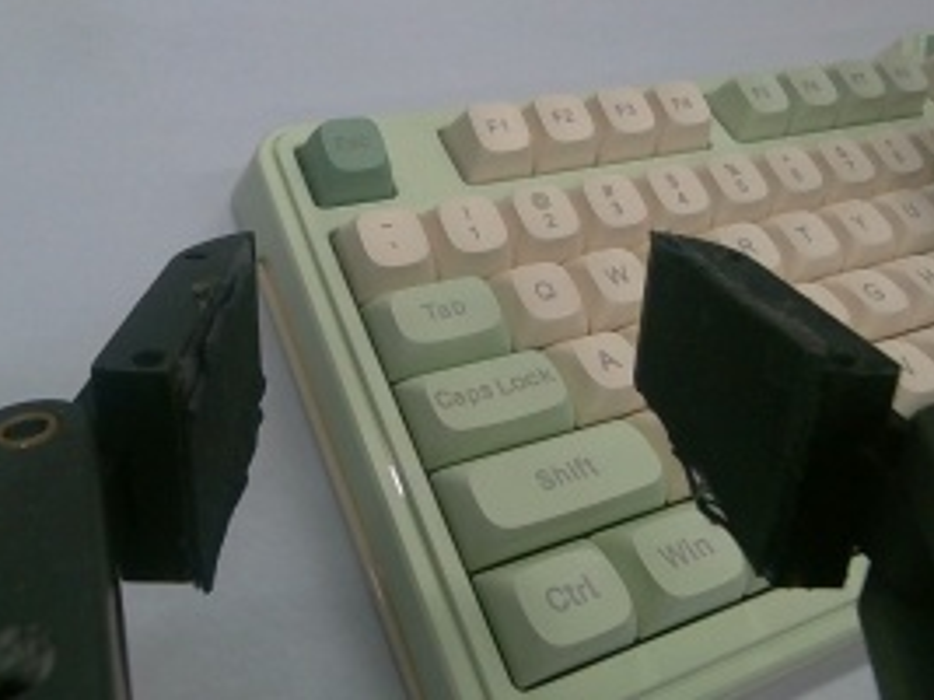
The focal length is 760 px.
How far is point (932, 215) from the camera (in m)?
0.196
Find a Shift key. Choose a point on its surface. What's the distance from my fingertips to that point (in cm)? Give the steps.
Where the fingertips would meet: pixel (442, 293), depth ≈ 11.2 cm
Shift key: pixel (547, 491), depth ≈ 13.0 cm
Forward = object depth - fingertip depth = 13.0 - 11.2 = 1.8 cm
Right of the fingertips ≈ 2.0 cm
Down from the fingertips ≈ 3.4 cm
Total distance = √(forward² + right² + down²) = √(1.8² + 2.0² + 3.4²) = 4.3 cm
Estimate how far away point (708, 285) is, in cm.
8.8
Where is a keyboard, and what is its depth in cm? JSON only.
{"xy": [449, 222], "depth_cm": 16.3}
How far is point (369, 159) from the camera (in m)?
0.170
